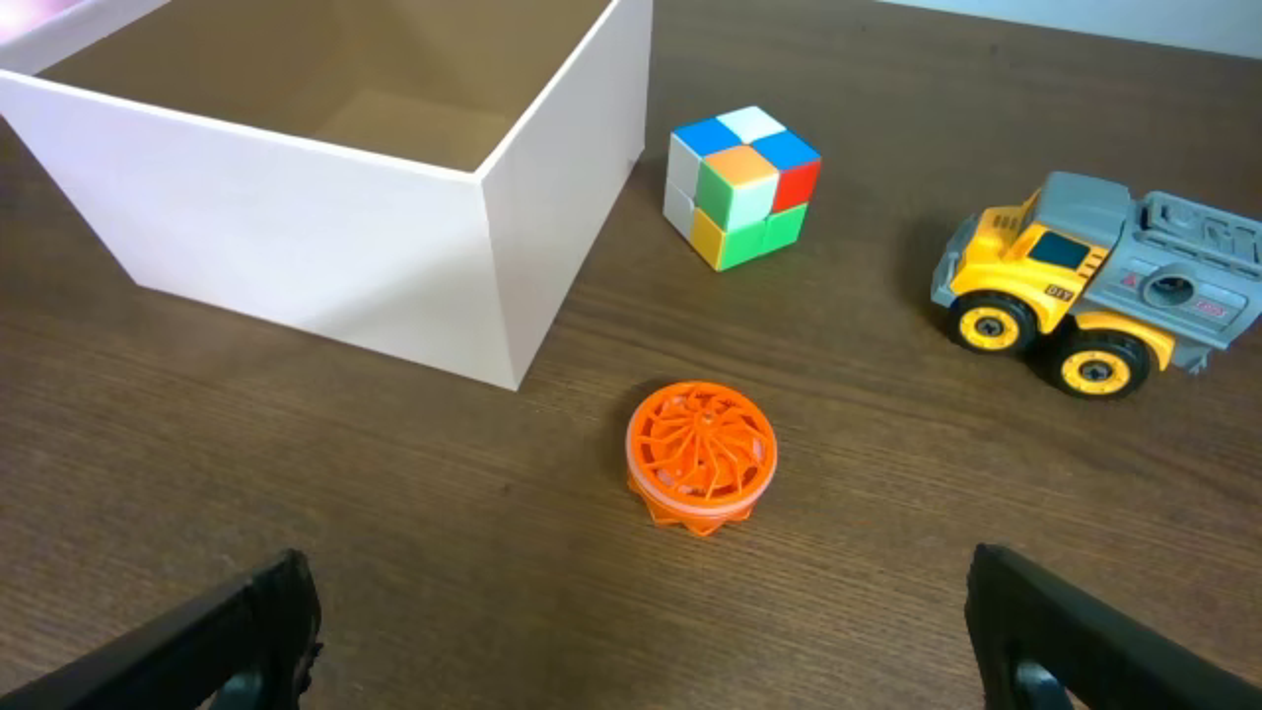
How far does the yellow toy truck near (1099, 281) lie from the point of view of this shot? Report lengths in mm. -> ~240 millimetres.
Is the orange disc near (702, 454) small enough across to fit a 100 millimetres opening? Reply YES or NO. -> YES.
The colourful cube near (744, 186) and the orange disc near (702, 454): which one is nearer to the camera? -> The orange disc.
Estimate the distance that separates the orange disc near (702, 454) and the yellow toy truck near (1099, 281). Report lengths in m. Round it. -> ~0.17 metres.
